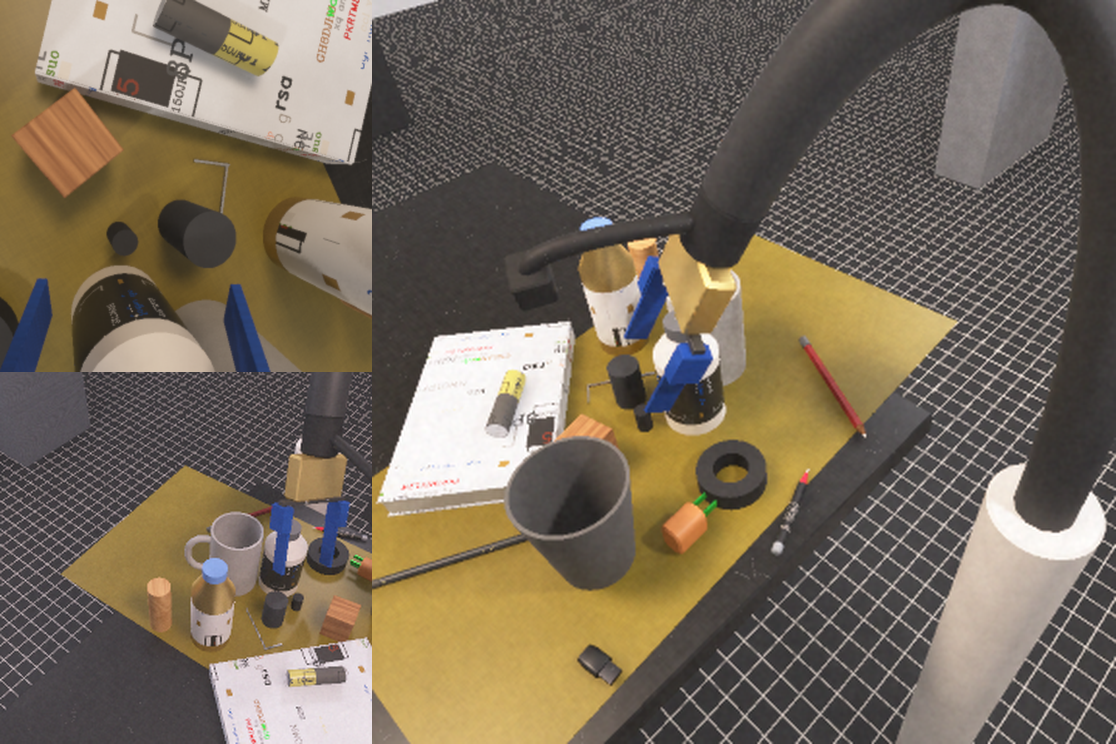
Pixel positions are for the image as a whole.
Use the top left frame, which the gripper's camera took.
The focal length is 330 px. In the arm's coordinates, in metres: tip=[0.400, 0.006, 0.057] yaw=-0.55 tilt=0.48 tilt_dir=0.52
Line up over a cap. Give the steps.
Cap: at (122, 238)
Spot straight below the gripper: (112, 250)
Error right in the picture: about 0.001 m
Error up in the picture: about 0.014 m
Picture right, in the arm's axes = (cos(yaw), sin(yaw)) = (cos(-0.55), sin(-0.55)) = (0.853, -0.523)
Picture up, in the arm's axes = (-sin(yaw), cos(yaw)) = (0.523, 0.853)
Move = error right * picture right + error up * picture up = 0.001 * (0.853, -0.523) + 0.014 * (0.523, 0.853) = (0.008, 0.011) m
New position = tip + move = (0.400, 0.006) + (0.008, 0.011) = (0.408, 0.017) m
Distance to move = sqrt(0.008^2 + 0.011^2) = 0.014 m
Already lined up (within 0.02 m)? 0.014 < 0.02, so yes
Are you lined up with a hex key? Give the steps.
Hex key: at (224, 177)
Spot straight below the gripper: (112, 250)
Error right in the picture: about 0.076 m
Error up in the picture: about 0.049 m
Picture right, in the arm's axes = (cos(yaw), sin(yaw)) = (cos(-0.55), sin(-0.55)) = (0.853, -0.523)
Picture up, in the arm's axes = (-sin(yaw), cos(yaw)) = (0.523, 0.853)
Move = error right * picture right + error up * picture up = 0.076 * (0.853, -0.523) + 0.049 * (0.523, 0.853) = (0.090, 0.002) m
New position = tip + move = (0.400, 0.006) + (0.090, 0.002) = (0.490, 0.008) m
Distance to move = sqrt(0.090^2 + 0.002^2) = 0.090 m
Lined up (within 0.02 m)? 0.090 >= 0.02, so no
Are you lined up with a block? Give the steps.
Block: at (68, 143)
Spot straight below the gripper: (112, 250)
Error right in the picture: about -0.030 m
Error up in the picture: about 0.066 m
Picture right, in the arm's axes = (cos(yaw), sin(yaw)) = (cos(-0.55), sin(-0.55)) = (0.853, -0.523)
Picture up, in the arm's axes = (-sin(yaw), cos(yaw)) = (0.523, 0.853)
Move = error right * picture right + error up * picture up = -0.030 * (0.853, -0.523) + 0.066 * (0.523, 0.853) = (0.009, 0.072) m
New position = tip + move = (0.400, 0.006) + (0.009, 0.072) = (0.409, 0.078) m
Distance to move = sqrt(0.009^2 + 0.072^2) = 0.073 m
Lined up (within 0.02 m)? 0.073 >= 0.02, so no
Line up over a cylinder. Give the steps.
Cylinder: at (198, 232)
Spot straight below the gripper: (112, 250)
Error right in the picture: about 0.039 m
Error up in the picture: about 0.021 m
Picture right, in the arm's axes = (cos(yaw), sin(yaw)) = (cos(-0.55), sin(-0.55)) = (0.853, -0.523)
Picture up, in the arm's axes = (-sin(yaw), cos(yaw)) = (0.523, 0.853)
Move = error right * picture right + error up * picture up = 0.039 * (0.853, -0.523) + 0.021 * (0.523, 0.853) = (0.044, -0.002) m
New position = tip + move = (0.400, 0.006) + (0.044, -0.002) = (0.444, 0.004) m
Distance to move = sqrt(0.044^2 + (-0.002)^2) = 0.044 m
Already lined up (within 0.02 m)? 0.044 >= 0.02, so no
